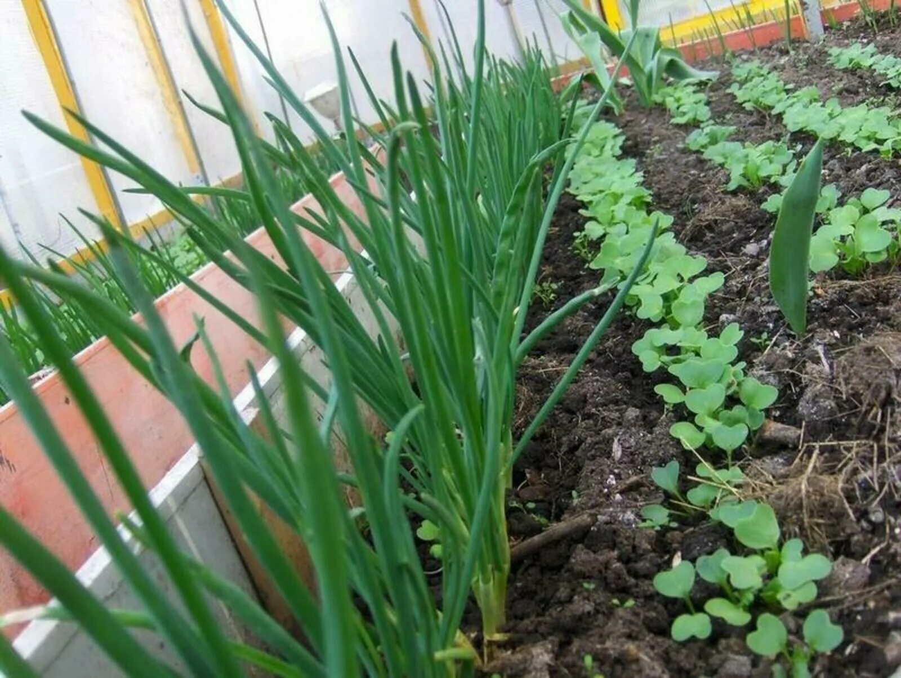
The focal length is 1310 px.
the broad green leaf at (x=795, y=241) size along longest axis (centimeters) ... 13.9
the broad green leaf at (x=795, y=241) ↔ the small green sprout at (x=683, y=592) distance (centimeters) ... 30.2
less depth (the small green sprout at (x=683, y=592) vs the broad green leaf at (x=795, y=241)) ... small green sprout
